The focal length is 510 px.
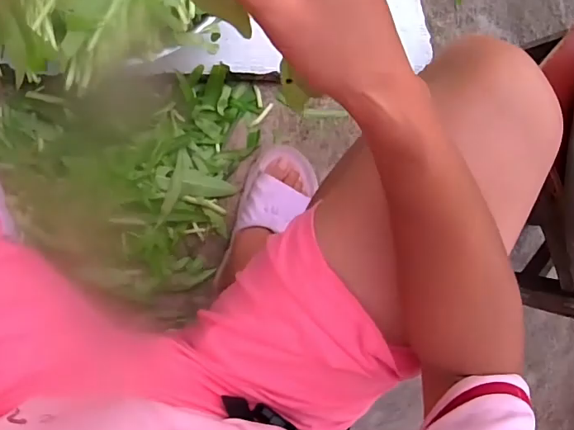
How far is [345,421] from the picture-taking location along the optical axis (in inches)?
16.56

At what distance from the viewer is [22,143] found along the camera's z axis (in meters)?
0.554

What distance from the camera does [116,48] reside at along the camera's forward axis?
0.453m

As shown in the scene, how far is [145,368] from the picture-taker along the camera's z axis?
0.391m

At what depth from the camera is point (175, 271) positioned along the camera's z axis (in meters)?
0.646

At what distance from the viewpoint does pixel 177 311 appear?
2.197 feet

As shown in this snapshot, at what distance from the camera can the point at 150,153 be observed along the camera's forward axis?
0.590m
